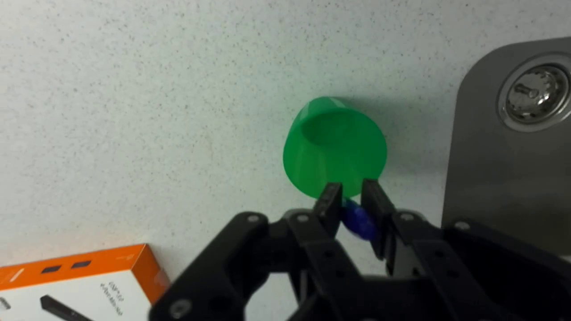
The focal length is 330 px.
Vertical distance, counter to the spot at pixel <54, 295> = 4.3 cm
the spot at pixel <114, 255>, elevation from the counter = 1.5 cm
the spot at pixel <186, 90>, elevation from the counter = 0.0 cm
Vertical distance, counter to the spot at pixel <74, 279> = 4.3 cm
